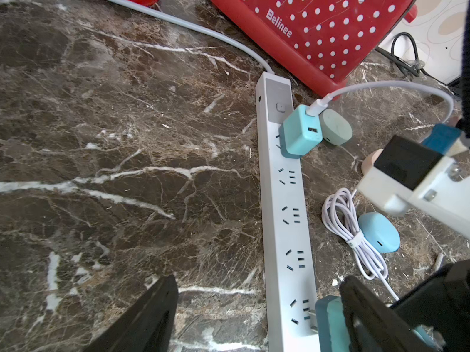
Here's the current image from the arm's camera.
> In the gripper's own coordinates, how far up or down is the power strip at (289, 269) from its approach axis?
77mm down
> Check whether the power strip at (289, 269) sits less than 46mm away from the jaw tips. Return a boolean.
false
